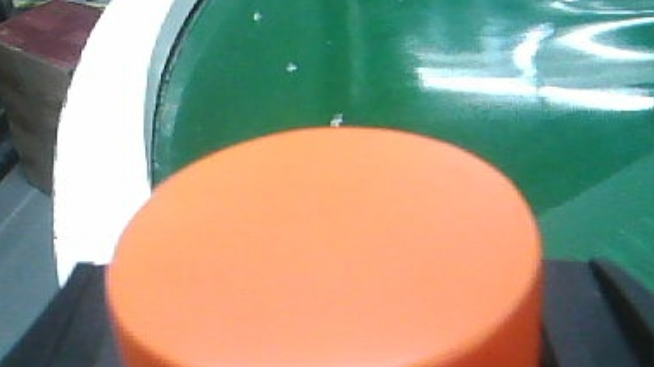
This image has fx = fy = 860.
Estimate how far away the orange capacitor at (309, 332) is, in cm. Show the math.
True size ~ 4.3 cm
Edges: (115, 332), (540, 332)
Apparent size = 540 - 115 = 425 px
Distance from the camera = focal length * true size / apparent size = 860 * 4.3 / 425 = 8.7 cm
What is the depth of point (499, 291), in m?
0.085
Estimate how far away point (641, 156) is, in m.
0.586
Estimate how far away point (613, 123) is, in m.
0.621
